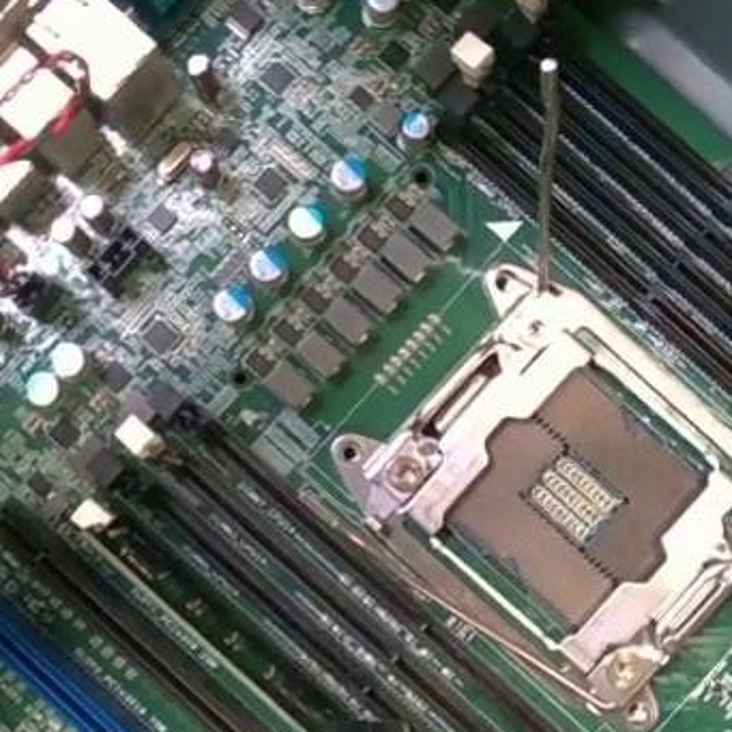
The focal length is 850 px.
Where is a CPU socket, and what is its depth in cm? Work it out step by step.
Location: (563, 460)
Endpoints: (443, 386), (702, 621)
Size in the image = sqrt((702 - 443)^2 + (621 - 386)^2) = 350 px
Real size: about 8.3 cm
Depth = focal length * real size / size in the image = 850 * 8.3 / 350 = 20.2 cm
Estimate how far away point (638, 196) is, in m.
0.204
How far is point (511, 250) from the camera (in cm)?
20.8
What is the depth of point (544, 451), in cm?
20.4
